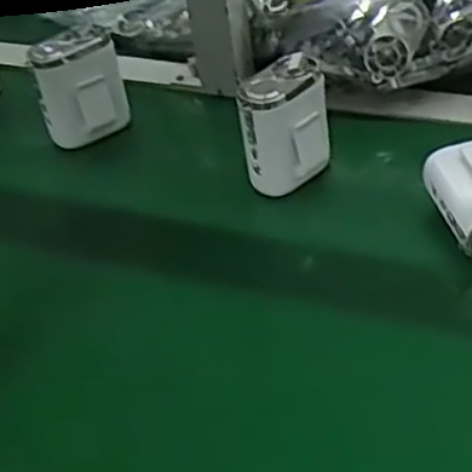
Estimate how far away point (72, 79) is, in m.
0.636
